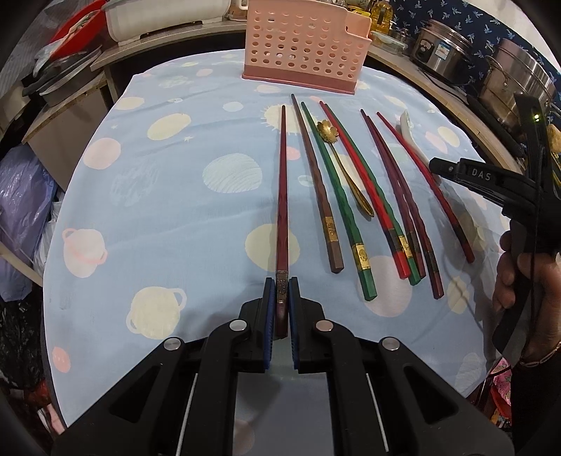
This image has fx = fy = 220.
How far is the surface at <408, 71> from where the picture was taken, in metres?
0.432 metres

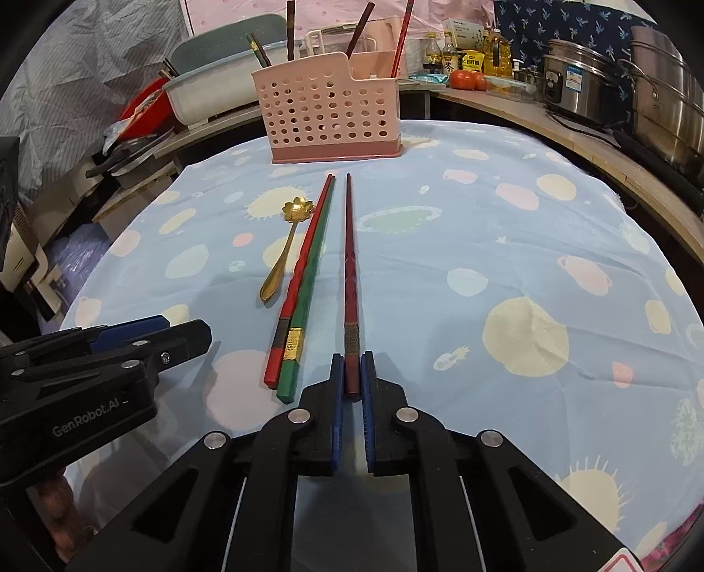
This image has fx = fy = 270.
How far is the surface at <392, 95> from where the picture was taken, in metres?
0.252 metres

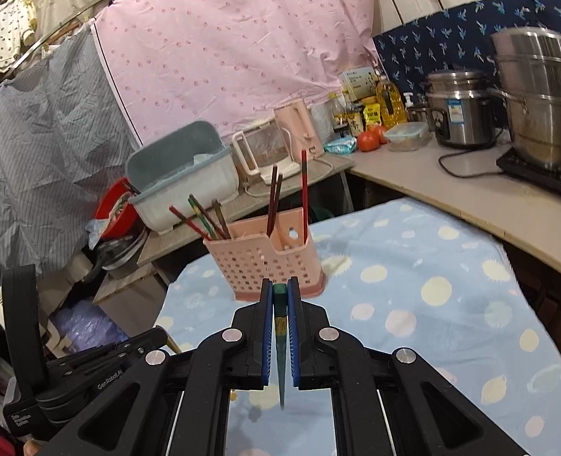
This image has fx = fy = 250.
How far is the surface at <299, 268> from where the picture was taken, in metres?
0.408 metres

